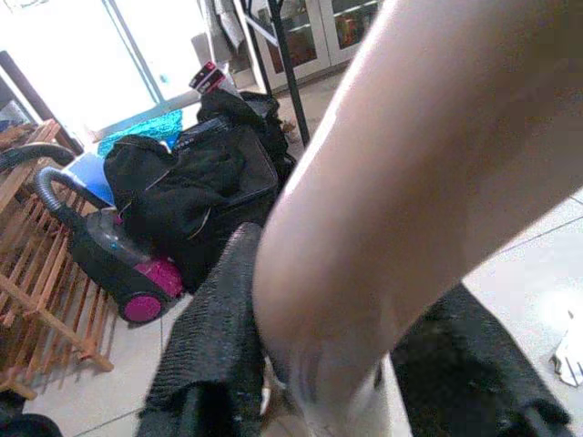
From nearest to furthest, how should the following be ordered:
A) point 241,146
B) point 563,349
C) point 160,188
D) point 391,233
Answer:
point 391,233 → point 563,349 → point 160,188 → point 241,146

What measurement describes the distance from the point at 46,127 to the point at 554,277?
1.310 meters

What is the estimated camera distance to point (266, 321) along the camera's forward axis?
0.208ft

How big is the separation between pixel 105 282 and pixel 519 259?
95.9 centimetres

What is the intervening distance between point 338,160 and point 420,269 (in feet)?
0.078

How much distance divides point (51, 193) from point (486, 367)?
38.65 inches

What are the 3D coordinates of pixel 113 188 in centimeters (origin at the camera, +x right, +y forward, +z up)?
(-44.3, 91.4, 6.5)

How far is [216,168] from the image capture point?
3.022 ft

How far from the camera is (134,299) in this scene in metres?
0.915

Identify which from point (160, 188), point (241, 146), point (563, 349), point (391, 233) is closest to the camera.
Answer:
point (391, 233)

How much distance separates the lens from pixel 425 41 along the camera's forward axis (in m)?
0.052

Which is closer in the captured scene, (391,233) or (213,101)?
(391,233)

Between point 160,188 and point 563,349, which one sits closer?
point 563,349

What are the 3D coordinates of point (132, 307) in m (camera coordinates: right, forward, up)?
(-0.401, 0.926, -0.234)

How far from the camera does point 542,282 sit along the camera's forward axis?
0.761 m

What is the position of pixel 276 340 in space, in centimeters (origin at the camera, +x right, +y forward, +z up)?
(-0.3, 6.4, -2.2)

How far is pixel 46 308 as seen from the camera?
1.089 metres

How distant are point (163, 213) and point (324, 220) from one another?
2.681 feet

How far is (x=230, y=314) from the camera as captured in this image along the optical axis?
64mm

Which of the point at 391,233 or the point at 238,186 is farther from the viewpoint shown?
the point at 238,186

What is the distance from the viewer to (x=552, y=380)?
62.2 centimetres

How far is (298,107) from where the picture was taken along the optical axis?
106.0cm

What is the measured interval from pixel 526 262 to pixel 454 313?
34.77 inches
